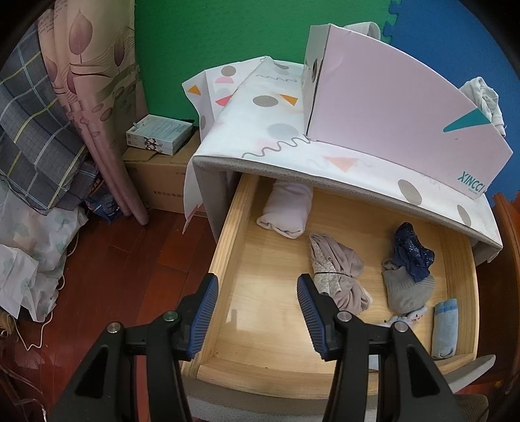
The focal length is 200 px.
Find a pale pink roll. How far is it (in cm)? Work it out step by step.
Position in the image: (288, 208)
Edges: (267, 198), (308, 215)
Span in pixels = √((308 − 267)² + (215 − 198)²) = 44 px
Physical span ≈ 5.7 cm
Depth = focal length × physical span / span in pixels = 200 × 5.7 / 44 = 25.9 cm
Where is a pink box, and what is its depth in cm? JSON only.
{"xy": [390, 114], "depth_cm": 12.8}
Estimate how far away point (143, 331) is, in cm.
6.7
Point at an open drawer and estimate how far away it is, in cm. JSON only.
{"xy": [227, 247], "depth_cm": 18.8}
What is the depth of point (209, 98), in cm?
33.9
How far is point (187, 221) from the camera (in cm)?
29.6
